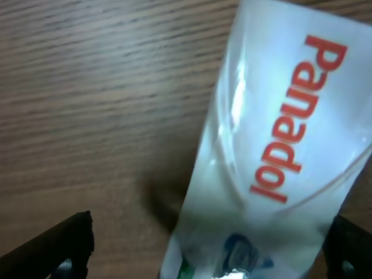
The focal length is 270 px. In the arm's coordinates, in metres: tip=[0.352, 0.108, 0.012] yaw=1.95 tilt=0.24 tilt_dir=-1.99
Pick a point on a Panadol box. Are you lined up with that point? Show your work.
Panadol box: pixel (290, 147)
Spot straight below the gripper: (206, 225)
Gap right in the image ≈ 0.026 m
Gap up in the image ≈ 0.032 m
Image right, in the arm's axes = (cos(yaw), sin(yaw)) = (cos(1.95), sin(1.95)) = (-0.370, 0.929)
Image up, in the arm's axes = (-sin(yaw), cos(yaw)) = (-0.929, -0.370)
Move = gap right × image right + gap up × image up = 0.026 × (-0.370, 0.929) + 0.032 × (-0.929, -0.370) = (-0.039, 0.012) m
Goal = tip + move = (0.352, 0.108) + (-0.039, 0.012) = (0.313, 0.120) m
Length of the move = √((-0.039)² + 0.012²) = 0.041 m
Lined up (within 0.02 m)? 0.041 ≥ 0.02, so no
